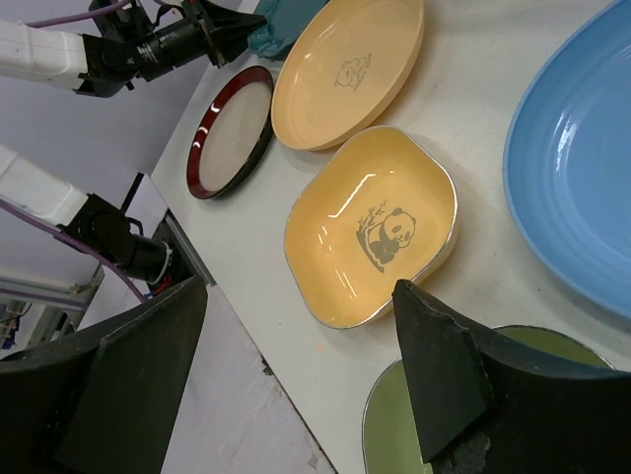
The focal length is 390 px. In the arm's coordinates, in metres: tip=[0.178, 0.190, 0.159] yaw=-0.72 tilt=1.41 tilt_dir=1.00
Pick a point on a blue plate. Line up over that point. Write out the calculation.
Blue plate: pixel (568, 142)
Spot straight below the gripper: (464, 344)
Offset right in the picture ≈ 0.088 m
Offset up in the picture ≈ 0.105 m
Picture right, in the arm's axes = (cos(yaw), sin(yaw)) = (cos(-0.72), sin(-0.72)) = (0.752, -0.659)
Picture up, in the arm's axes = (-sin(yaw), cos(yaw)) = (0.659, 0.752)
Move = offset right * picture right + offset up * picture up = 0.088 * (0.752, -0.659) + 0.105 * (0.659, 0.752) = (0.135, 0.021) m
New position = tip + move = (0.178, 0.190) + (0.135, 0.021) = (0.313, 0.211) m
Length of the move = sqrt(0.135^2 + 0.021^2) = 0.137 m
Lined up before the move (within 0.02 m)? 0.137 >= 0.02, so no
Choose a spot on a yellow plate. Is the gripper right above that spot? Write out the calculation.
Yellow plate: pixel (371, 224)
Spot straight below the gripper: (464, 344)
Offset right in the picture ≈ -0.061 m
Offset up in the picture ≈ 0.107 m
Picture right, in the arm's axes = (cos(yaw), sin(yaw)) = (cos(-0.72), sin(-0.72)) = (0.752, -0.659)
Picture up, in the arm's axes = (-sin(yaw), cos(yaw)) = (0.659, 0.752)
Move = offset right * picture right + offset up * picture up = -0.061 * (0.752, -0.659) + 0.107 * (0.659, 0.752) = (0.025, 0.121) m
New position = tip + move = (0.178, 0.190) + (0.025, 0.121) = (0.203, 0.311) m
Length of the move = sqrt(0.025^2 + 0.121^2) = 0.124 m
Lined up (within 0.02 m)? 0.124 >= 0.02, so no
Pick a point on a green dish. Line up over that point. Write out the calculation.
Green dish: pixel (390, 441)
Spot straight below the gripper: (464, 344)
Offset right in the picture ≈ -0.048 m
Offset up in the picture ≈ -0.056 m
Picture right, in the arm's axes = (cos(yaw), sin(yaw)) = (cos(-0.72), sin(-0.72)) = (0.752, -0.659)
Picture up, in the arm's axes = (-sin(yaw), cos(yaw)) = (0.659, 0.752)
Move = offset right * picture right + offset up * picture up = -0.048 * (0.752, -0.659) + (-0.056) * (0.659, 0.752) = (-0.073, -0.010) m
New position = tip + move = (0.178, 0.190) + (-0.073, -0.010) = (0.105, 0.180) m
Length of the move = sqrt((-0.073)^2 + (-0.010)^2) = 0.074 m
Lined up before the move (within 0.02 m)? 0.074 >= 0.02, so no
